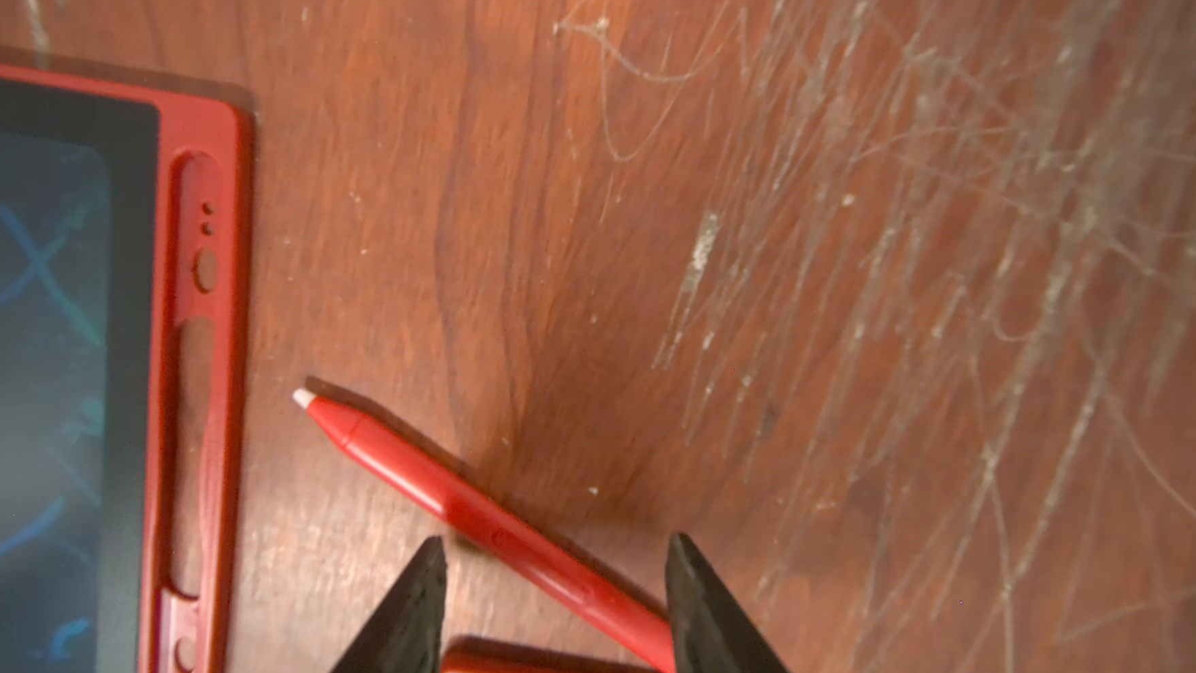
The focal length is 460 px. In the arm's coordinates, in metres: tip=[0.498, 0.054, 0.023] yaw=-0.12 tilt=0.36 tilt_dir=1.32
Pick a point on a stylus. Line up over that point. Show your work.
Stylus: pixel (465, 505)
Going straight down, the gripper lands at: (565, 553)
Gap right in the image: about -0.021 m
Gap up in the image: about 0.011 m
Image right, in the arm's axes = (cos(yaw), sin(yaw)) = (cos(-0.12), sin(-0.12)) = (0.993, -0.120)
Image up, in the arm's axes = (-sin(yaw), cos(yaw)) = (0.120, 0.993)
Move = gap right * image right + gap up * image up = -0.021 * (0.993, -0.120) + 0.011 * (0.120, 0.993) = (-0.020, 0.013) m
New position = tip + move = (0.498, 0.054) + (-0.020, 0.013) = (0.478, 0.067) m
Distance to move = sqrt((-0.020)^2 + 0.013^2) = 0.024 m
Lined up before moving (within 0.02 m)? 0.024 >= 0.02, so no
